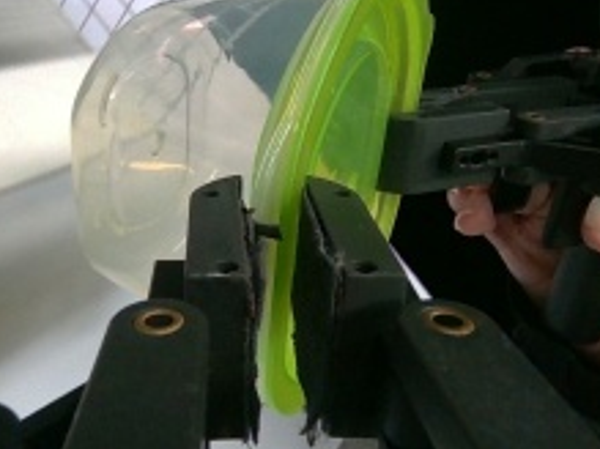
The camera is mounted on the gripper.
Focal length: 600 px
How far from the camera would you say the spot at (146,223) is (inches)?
6.5in.

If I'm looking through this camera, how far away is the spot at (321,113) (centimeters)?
11.5cm.

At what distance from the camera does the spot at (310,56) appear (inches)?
4.5in.

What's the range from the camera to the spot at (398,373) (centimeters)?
7.4cm.

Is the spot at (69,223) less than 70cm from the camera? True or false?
True.

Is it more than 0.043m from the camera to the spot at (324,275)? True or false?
True.

